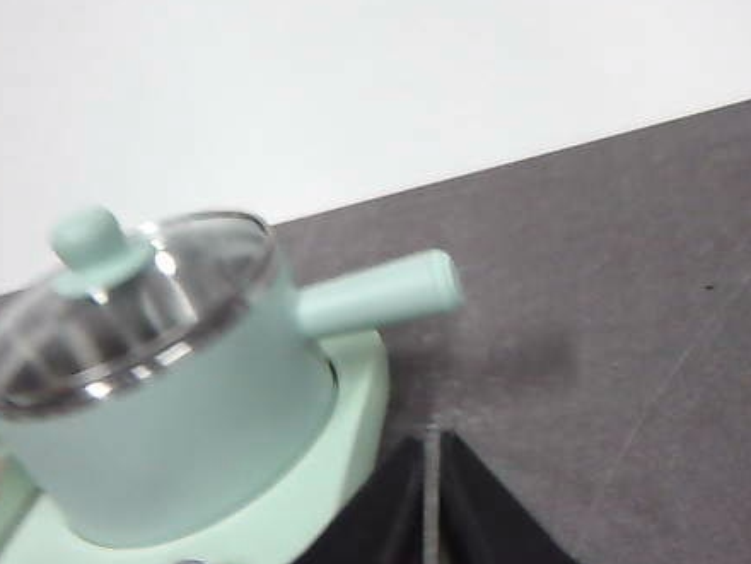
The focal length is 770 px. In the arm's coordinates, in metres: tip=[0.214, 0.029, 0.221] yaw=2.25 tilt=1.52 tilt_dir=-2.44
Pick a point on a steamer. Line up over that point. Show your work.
Steamer: pixel (166, 416)
Going straight down, the gripper lands: below the image
Error right in the image ≈ -0.145 m
Error up in the image ≈ 0.175 m
Image right, in the arm's axes = (cos(yaw), sin(yaw)) = (cos(2.25), sin(2.25)) = (-0.628, 0.778)
Image up, in the arm's axes = (-sin(yaw), cos(yaw)) = (-0.778, -0.628)
Move = error right · image right + error up · image up = -0.145 · (-0.628, 0.778) + 0.175 · (-0.778, -0.628) = (-0.045, -0.223) m
New position = tip + move = (0.214, 0.029) + (-0.045, -0.223) = (0.169, -0.194) m
Length of the move = √((-0.045)² + (-0.223)²) = 0.227 m
Lined up to begin with (within 0.02 m)? 0.227 ≥ 0.02, so no
